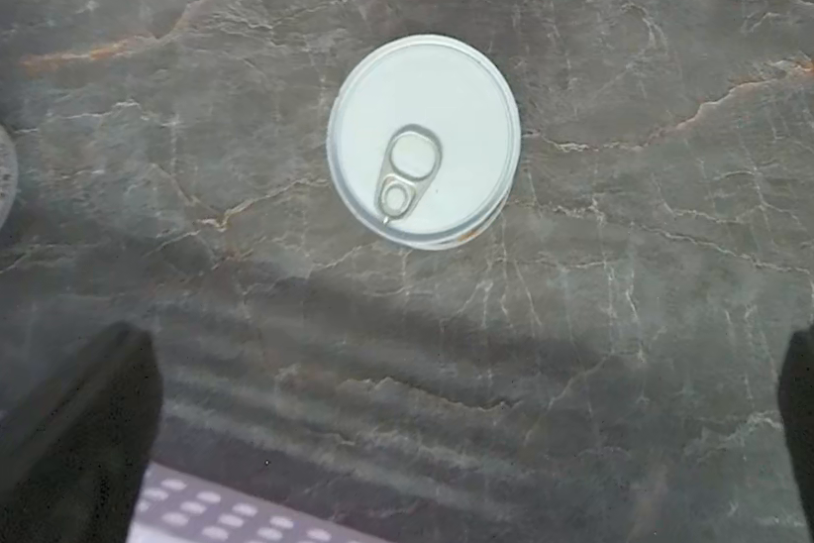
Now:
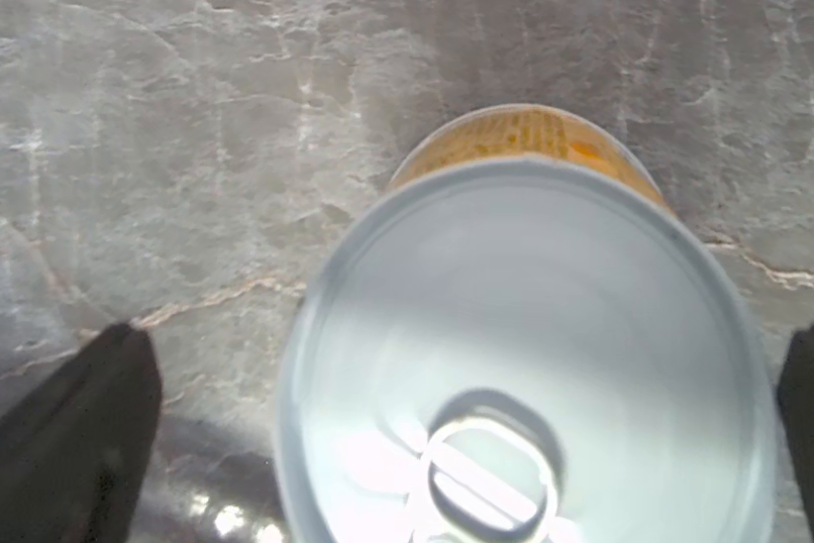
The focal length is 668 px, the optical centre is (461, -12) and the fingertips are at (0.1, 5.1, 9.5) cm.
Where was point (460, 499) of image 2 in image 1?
[401, 167]
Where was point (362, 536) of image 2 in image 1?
[362, 190]
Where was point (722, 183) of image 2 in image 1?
[530, 105]
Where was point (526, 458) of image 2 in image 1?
[427, 150]
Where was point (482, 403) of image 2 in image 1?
[410, 130]
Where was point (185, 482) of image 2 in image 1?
[254, 299]
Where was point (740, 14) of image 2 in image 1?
[531, 26]
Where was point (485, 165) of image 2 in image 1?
[409, 42]
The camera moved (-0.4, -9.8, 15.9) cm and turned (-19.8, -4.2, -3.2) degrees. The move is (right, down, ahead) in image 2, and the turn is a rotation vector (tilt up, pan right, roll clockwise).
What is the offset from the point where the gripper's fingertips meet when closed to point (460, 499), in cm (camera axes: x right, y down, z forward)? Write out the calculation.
Same point in image 1: (401, 167)
Lens distortion: small
Corrected for the turn = (401, 167) rotated by (19.8, 4.2, 3.2) degrees = (448, -70)
Disparity in y = -70 - 499 = -569 px
Pixels from centre = -70 - (-12) = -58 px
Depth = (focal length * move down - pixels from centre * move ahead) / disparity = (668 * (-9.8) - (-58) * 15.9) / (-569) = (-6546.4 - (-922.2)) / (-569) = -5624.2 / (-569) = 9.9 cm
Right of the camera: about 0.0 cm
Down from the camera: about 7.1 cm
Offset = (right, down, depth) - fingertips = (0.0, 7.1, 9.9) - (0.1, 5.1, 9.5) = (-0.1, 2.0, 0.4) cm
If I closed now, would that point be between the fingertips? no
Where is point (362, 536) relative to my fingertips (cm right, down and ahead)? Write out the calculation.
Same point in image 1: (362, 190)
Lens distortion: small
Corrected for the turn = (362, 190) rotated by (19.8, 4.2, 3.2) degrees = (411, -52)
Disparity in y = -52 - 536 = -588 px
Pixels from centre = -52 - (-12) = -40 px
Depth = (focal length * move down - pixels from centre * move ahead) / disparity = (668 * (-9.8) - (-40) * 15.9) / (-588) = (-6546.4 - (-636)) / (-588) = -5910.4 / (-588) = 10.1 cm
Right of the camera: about -1.5 cm
Down from the camera: about 7.7 cm
Offset = (right, down, depth) - fingertips = (-1.5, 7.7, 10.1) - (0.1, 5.1, 9.5) = (-1.6, 2.6, 0.6) cm
If I closed now, would that point be between the fingertips? no
